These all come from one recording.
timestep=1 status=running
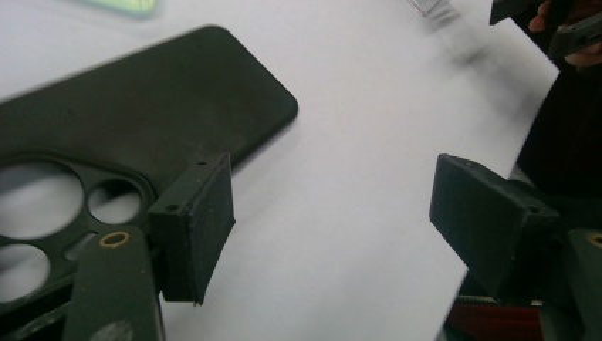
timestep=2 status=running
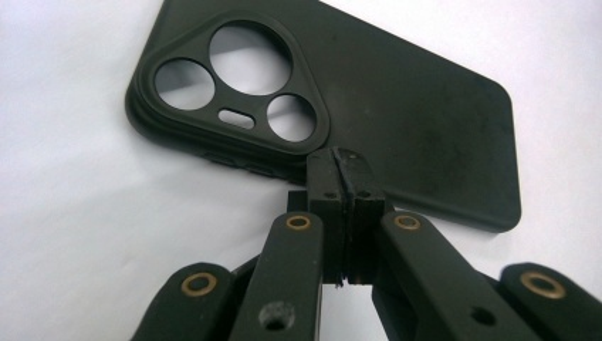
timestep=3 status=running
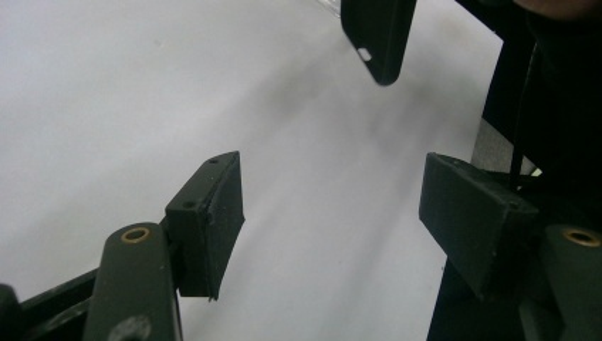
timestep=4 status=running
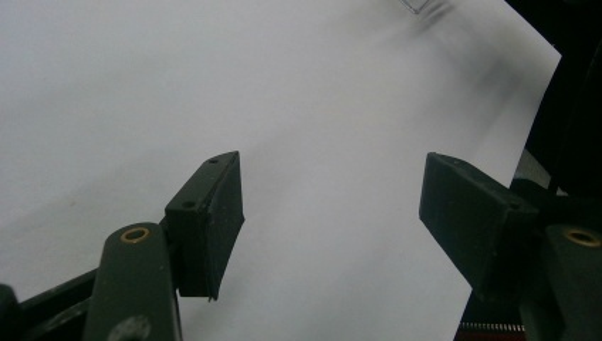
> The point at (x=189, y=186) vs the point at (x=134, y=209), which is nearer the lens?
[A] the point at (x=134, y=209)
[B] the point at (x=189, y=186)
[B] the point at (x=189, y=186)
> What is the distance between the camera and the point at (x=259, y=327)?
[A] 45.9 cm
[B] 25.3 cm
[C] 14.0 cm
[C] 14.0 cm
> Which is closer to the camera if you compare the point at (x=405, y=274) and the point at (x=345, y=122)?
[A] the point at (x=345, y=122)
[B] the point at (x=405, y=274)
[B] the point at (x=405, y=274)
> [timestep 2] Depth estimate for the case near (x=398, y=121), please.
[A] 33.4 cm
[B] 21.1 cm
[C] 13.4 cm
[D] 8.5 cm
[C] 13.4 cm
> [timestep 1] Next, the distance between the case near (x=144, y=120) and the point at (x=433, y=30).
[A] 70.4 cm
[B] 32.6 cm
[B] 32.6 cm
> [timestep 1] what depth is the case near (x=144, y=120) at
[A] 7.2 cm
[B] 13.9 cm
[B] 13.9 cm
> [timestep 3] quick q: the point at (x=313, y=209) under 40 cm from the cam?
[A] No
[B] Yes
[B] Yes
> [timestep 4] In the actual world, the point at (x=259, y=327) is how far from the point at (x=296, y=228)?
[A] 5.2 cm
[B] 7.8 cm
[A] 5.2 cm
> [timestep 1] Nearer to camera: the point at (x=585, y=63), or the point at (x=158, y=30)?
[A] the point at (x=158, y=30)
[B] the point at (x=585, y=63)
[A] the point at (x=158, y=30)
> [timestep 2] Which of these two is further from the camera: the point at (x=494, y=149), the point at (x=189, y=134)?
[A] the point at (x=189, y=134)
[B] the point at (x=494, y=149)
[B] the point at (x=494, y=149)
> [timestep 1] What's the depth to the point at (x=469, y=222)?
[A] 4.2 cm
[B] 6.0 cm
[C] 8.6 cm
[C] 8.6 cm
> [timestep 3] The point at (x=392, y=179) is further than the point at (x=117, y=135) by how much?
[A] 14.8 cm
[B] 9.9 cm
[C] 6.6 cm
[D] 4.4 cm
[C] 6.6 cm
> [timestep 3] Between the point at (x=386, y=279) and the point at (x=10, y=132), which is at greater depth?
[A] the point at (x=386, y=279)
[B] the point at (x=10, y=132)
[A] the point at (x=386, y=279)
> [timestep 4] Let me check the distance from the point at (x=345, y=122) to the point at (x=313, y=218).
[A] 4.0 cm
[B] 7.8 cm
[B] 7.8 cm
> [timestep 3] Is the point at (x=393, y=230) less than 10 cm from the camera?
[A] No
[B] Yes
[A] No
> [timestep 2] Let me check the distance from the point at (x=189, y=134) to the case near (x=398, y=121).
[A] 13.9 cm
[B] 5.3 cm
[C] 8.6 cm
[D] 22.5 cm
[C] 8.6 cm
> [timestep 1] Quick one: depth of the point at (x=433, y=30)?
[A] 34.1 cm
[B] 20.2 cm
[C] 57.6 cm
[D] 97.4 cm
[A] 34.1 cm
